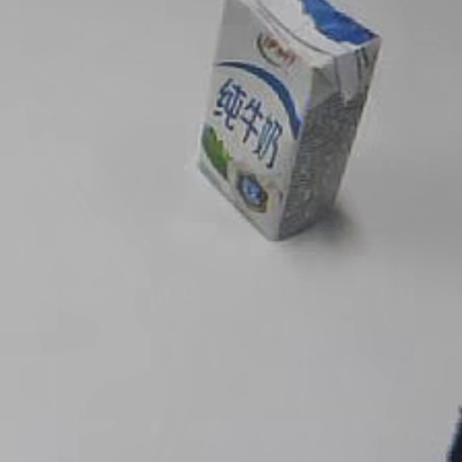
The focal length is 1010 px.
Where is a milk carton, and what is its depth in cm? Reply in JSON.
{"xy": [295, 60], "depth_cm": 41.2}
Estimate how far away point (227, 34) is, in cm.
44.2
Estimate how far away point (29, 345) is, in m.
0.419
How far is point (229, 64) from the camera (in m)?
0.449
